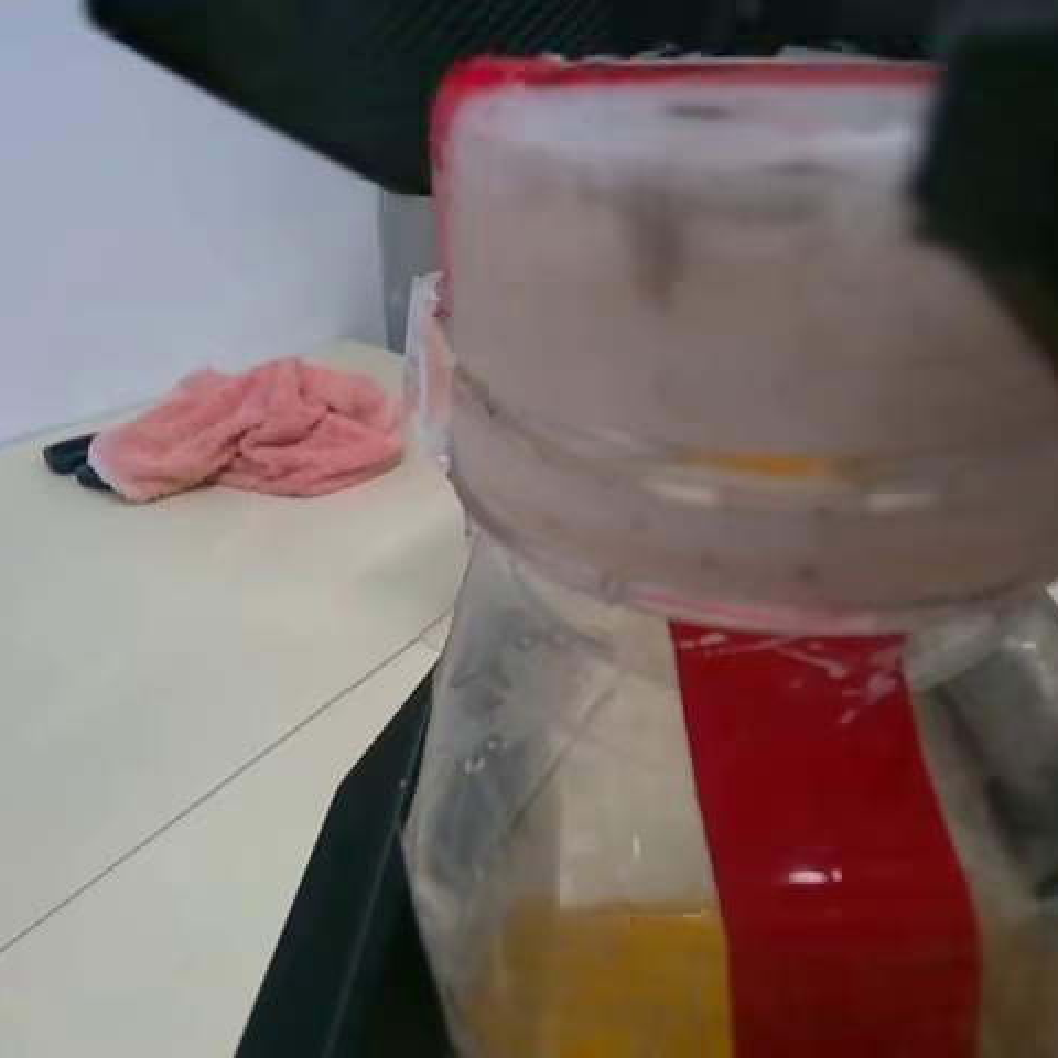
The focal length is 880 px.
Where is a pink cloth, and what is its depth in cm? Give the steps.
Location: (289, 428)
Opposite edges: (97, 434), (398, 422)
Size in the image = sqrt((398 - 97)^2 + (434 - 422)^2) = 301 px
Physical size: about 18.6 cm
Distance = focal length * physical size / size in the image = 880 * 18.6 / 301 = 54.4 cm
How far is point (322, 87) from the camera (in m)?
0.074
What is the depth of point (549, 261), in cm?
7.0
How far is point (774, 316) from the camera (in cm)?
6.8
